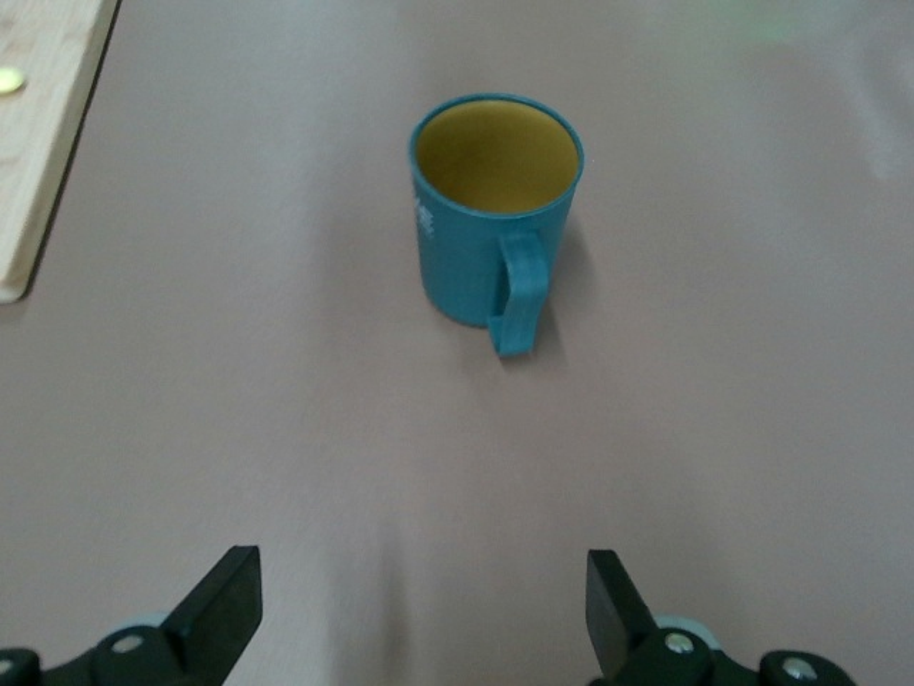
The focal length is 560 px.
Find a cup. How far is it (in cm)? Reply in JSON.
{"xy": [493, 230], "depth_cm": 24.3}
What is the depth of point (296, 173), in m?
0.375
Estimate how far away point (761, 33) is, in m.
0.477
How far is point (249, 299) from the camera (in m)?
0.321
